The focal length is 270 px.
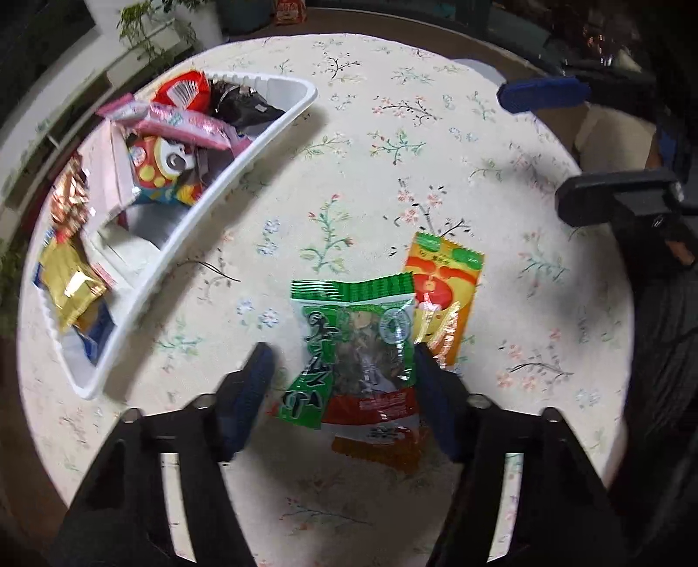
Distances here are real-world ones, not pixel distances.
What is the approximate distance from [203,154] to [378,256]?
15.2 cm

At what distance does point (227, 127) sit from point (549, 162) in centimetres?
29.6

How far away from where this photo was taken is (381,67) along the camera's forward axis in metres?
0.229

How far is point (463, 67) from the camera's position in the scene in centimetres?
23.2

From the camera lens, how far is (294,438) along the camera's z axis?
0.431 feet

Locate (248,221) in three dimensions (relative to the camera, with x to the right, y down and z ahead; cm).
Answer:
(-6.2, -4.0, 17.0)

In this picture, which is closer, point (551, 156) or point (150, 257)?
point (150, 257)

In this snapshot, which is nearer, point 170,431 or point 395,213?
point 170,431

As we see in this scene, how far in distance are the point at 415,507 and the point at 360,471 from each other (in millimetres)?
45

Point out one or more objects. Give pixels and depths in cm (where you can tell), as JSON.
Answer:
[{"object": "green snack packet", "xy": [356, 349]}, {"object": "orange packet", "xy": [441, 288], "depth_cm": 15.7}]

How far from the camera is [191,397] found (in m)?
0.136

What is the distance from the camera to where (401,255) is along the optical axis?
165 millimetres

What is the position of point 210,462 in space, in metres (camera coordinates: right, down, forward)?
(-0.034, 0.048, 0.052)

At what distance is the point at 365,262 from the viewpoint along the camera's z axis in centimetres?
16.4

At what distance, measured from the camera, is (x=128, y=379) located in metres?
0.139

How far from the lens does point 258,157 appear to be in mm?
188

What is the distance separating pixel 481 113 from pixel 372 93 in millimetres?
110

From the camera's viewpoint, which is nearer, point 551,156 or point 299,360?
point 299,360
